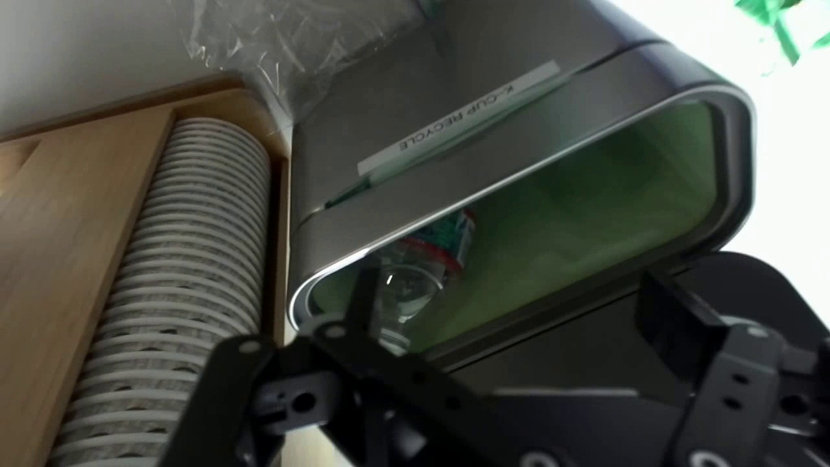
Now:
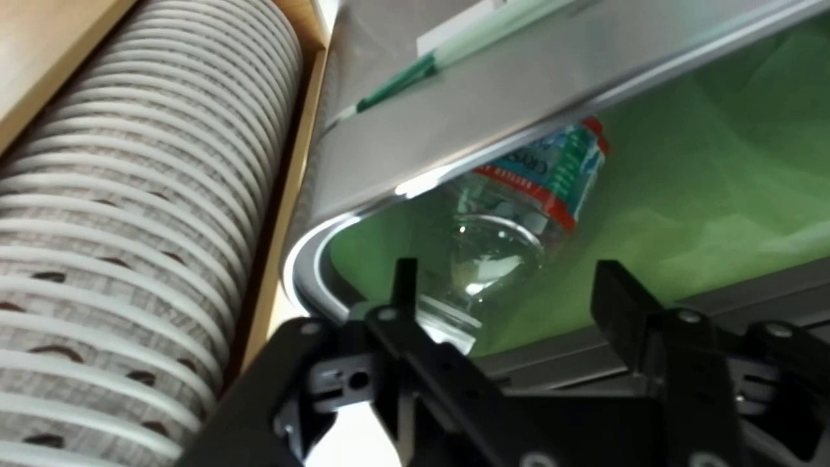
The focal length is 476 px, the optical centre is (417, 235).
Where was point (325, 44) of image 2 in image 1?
[288, 156]
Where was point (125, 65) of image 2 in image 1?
[168, 197]
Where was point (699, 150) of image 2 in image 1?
[531, 215]
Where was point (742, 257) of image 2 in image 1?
[553, 277]
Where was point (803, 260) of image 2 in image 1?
[582, 275]
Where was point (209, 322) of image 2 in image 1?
hidden
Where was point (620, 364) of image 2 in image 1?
[494, 348]
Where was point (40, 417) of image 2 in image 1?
[184, 400]
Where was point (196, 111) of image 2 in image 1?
[220, 222]
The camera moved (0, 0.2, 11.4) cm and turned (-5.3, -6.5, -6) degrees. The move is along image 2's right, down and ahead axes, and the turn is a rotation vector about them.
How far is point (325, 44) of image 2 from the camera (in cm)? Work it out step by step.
Same point in image 1: (288, 156)
Lens distortion: small
Corrected for the turn = (288, 156) rotated by (5.3, 6.5, 6) degrees = (354, 102)
Parallax in y = 102 - 44 = 58 px
Pixels from centre = 102 - 235 = -133 px
Depth = (focal length * move down - pixels from centre * move ahead) / parallax = (476 * 0.2 - (-133) * 11.4) / 58 = (95.2 - (-1516.2)) / 58 = 1611.4 / 58 = 27.8 cm
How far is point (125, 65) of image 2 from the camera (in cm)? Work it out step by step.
Same point in image 1: (168, 197)
Lens distortion: small
Corrected for the turn = (168, 197) rotated by (5.3, 6.5, 6) degrees = (238, 133)
Parallax in x = 238 - 125 = 113 px
Pixels from centre = 238 - 417 = -179 px
Depth = (focal length * move right - pixels from centre * move ahead) / parallax = (476 * 0 - (-179) * 11.4) / 113 = (0 - (-2040.6)) / 113 = 2040.6 / 113 = 18.1 cm
